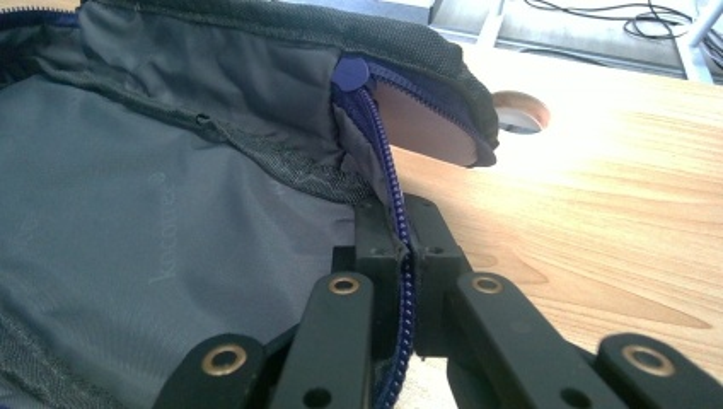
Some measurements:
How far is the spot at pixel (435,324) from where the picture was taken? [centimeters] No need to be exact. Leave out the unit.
8
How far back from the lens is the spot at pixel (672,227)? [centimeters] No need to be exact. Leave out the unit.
20
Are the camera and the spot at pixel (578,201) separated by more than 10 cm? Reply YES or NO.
YES.
